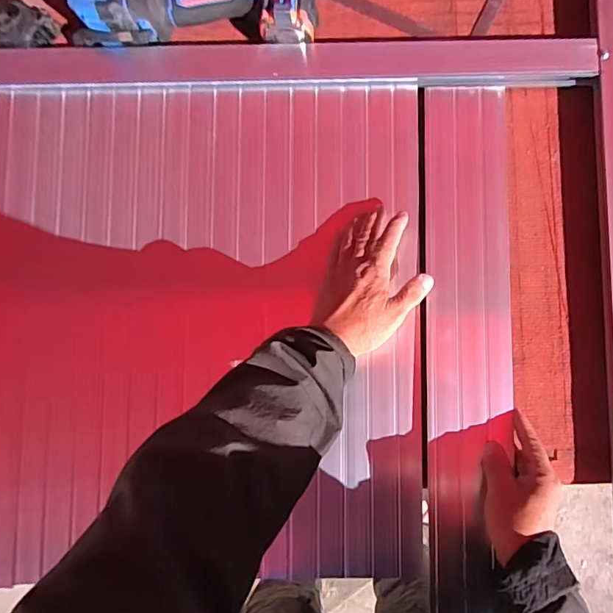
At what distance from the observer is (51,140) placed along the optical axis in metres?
0.640

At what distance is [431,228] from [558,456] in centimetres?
28.5

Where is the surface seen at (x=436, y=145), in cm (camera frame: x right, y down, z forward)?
(15.1, -17.5, 54.0)

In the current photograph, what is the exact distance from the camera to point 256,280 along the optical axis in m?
0.567

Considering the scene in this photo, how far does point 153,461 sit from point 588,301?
451 mm

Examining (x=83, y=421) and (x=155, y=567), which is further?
(x=83, y=421)

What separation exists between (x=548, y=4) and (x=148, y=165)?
500mm

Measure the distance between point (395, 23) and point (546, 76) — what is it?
18.8cm

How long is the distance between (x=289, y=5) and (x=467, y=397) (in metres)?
0.454

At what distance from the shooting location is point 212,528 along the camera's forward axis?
28.4cm

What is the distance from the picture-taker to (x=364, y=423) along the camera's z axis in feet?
1.698

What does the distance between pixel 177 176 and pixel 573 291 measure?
0.461m

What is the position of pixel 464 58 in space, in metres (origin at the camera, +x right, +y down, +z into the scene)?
(0.192, -0.287, 0.573)

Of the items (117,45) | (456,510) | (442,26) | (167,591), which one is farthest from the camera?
(117,45)

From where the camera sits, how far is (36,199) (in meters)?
0.633

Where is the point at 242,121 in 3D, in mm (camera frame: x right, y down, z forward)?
(-61, -203, 595)

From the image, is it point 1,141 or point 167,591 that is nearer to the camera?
point 167,591

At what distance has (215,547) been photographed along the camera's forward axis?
0.920 ft

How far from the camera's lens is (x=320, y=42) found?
0.599 meters

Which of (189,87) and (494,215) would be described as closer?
(494,215)

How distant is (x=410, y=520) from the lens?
0.502 meters

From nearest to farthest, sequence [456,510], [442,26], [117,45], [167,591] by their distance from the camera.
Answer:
[167,591]
[456,510]
[442,26]
[117,45]

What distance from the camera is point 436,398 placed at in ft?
1.621
